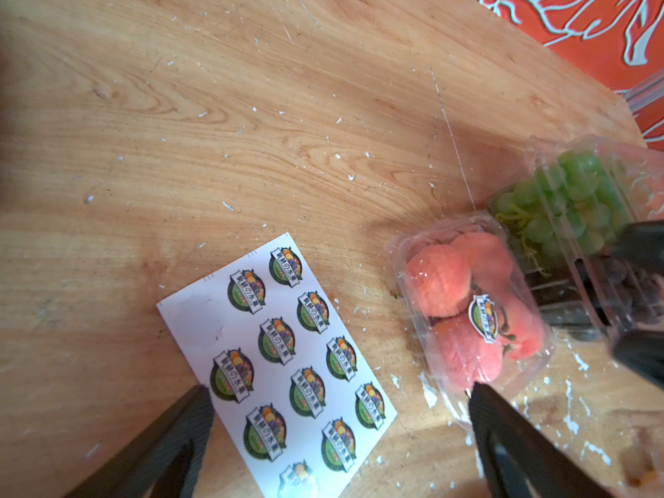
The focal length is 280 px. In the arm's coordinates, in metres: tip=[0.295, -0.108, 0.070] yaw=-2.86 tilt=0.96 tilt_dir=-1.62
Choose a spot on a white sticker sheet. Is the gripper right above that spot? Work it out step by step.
White sticker sheet: pixel (279, 358)
Going straight down, the gripper lands at: (291, 389)
Gap right in the picture ≈ -0.008 m
Gap up in the picture ≈ 0.014 m
Picture right, in the arm's axes = (cos(yaw), sin(yaw)) = (cos(-2.86), sin(-2.86)) = (-0.961, -0.278)
Picture up, in the arm's axes = (-sin(yaw), cos(yaw)) = (0.278, -0.961)
Move = gap right × picture right + gap up × picture up = -0.008 × (-0.961, -0.278) + 0.014 × (0.278, -0.961) = (0.012, -0.011) m
New position = tip + move = (0.295, -0.108) + (0.012, -0.011) = (0.307, -0.119) m
Length of the move = √(0.012² + (-0.011)²) = 0.016 m
Lined up (within 0.02 m)? 0.016 < 0.02, so yes
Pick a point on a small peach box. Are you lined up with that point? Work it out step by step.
Small peach box: pixel (451, 276)
Going straight down, the gripper lands at: (291, 389)
Gap right in the picture ≈ 0.090 m
Gap up in the picture ≈ 0.058 m
Picture right, in the arm's axes = (cos(yaw), sin(yaw)) = (cos(-2.86), sin(-2.86)) = (-0.961, -0.278)
Picture up, in the arm's axes = (-sin(yaw), cos(yaw)) = (0.278, -0.961)
Move = gap right × picture right + gap up × picture up = 0.090 × (-0.961, -0.278) + 0.058 × (0.278, -0.961) = (-0.070, -0.081) m
New position = tip + move = (0.295, -0.108) + (-0.070, -0.081) = (0.225, -0.189) m
Length of the move = √((-0.070)² + (-0.081)²) = 0.107 m
Lined up (within 0.02 m)? 0.107 ≥ 0.02, so no
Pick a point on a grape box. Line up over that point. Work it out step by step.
Grape box: pixel (572, 211)
Going straight down, the gripper lands at: (291, 389)
Gap right in the picture ≈ 0.186 m
Gap up in the picture ≈ 0.107 m
Picture right, in the arm's axes = (cos(yaw), sin(yaw)) = (cos(-2.86), sin(-2.86)) = (-0.961, -0.278)
Picture up, in the arm's axes = (-sin(yaw), cos(yaw)) = (0.278, -0.961)
Move = gap right × picture right + gap up × picture up = 0.186 × (-0.961, -0.278) + 0.107 × (0.278, -0.961) = (-0.149, -0.155) m
New position = tip + move = (0.295, -0.108) + (-0.149, -0.155) = (0.146, -0.263) m
Length of the move = √((-0.149)² + (-0.155)²) = 0.215 m
Lined up to begin with (within 0.02 m)? 0.215 ≥ 0.02, so no
